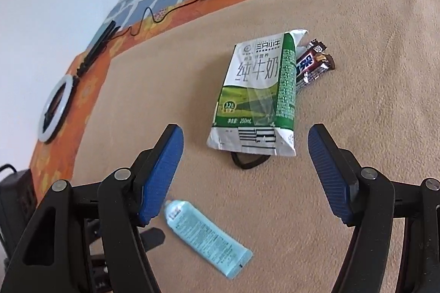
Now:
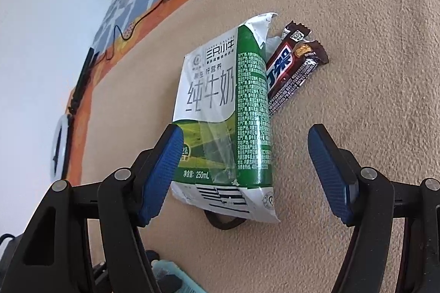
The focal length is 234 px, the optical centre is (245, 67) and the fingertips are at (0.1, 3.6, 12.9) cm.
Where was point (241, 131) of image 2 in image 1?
[281, 94]
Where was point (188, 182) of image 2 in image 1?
[232, 126]
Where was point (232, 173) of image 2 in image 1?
[271, 119]
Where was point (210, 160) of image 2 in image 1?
[254, 111]
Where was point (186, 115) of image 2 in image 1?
[235, 82]
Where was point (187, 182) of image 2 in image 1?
[230, 126]
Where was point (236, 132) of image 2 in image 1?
[277, 94]
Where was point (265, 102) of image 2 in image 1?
[295, 82]
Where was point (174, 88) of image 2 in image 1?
[221, 64]
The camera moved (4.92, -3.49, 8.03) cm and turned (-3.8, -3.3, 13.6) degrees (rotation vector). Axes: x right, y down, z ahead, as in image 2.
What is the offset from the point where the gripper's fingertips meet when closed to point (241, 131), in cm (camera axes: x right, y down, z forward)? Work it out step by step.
Same point in image 1: (281, 94)
Lens distortion: small
With the camera's turn undone = (281, 94) rotated by (3.8, 3.3, -13.6) degrees = (298, 68)
Disparity in y = 68 - 131 = -63 px
Pixels from centre = 68 - 67 = 1 px
Depth = (focal length * move down - pixels from centre * move ahead) / disparity = (234 * (-3.49) - 1 * 8.03) / (-63) = (-816.66 - 8.03) / (-63) = -824.69 / (-63) = 13.1 cm
Right of the camera = (x - centre x) * depth / focal length = (241 - 245) * 13.1 / 234 = -0.2 cm
Down from the camera = (y - centre y) * depth / focal length = (131 - 67) * 13.1 / 234 = 3.6 cm
Offset = (right, down, depth) - fingertips = (-0.2, 3.6, 13.1) - (0.1, 3.6, 12.9) = (-0.3, 0.0, 0.2) cm
If I closed now, would that point be between the fingertips? yes
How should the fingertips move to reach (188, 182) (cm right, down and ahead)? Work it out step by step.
Same point in image 1: (232, 126)
Lens distortion: too large to triangulate
Depth: about 13.9 cm
Right of the camera: about -3.8 cm
Down from the camera: about 7.7 cm
Offset = (right, down, depth) - fingertips = (-3.8, 7.7, 13.9) - (0.1, 3.6, 12.9) = (-3.9, 4.1, 1.0) cm
If I closed now, would that point be between the fingertips? no
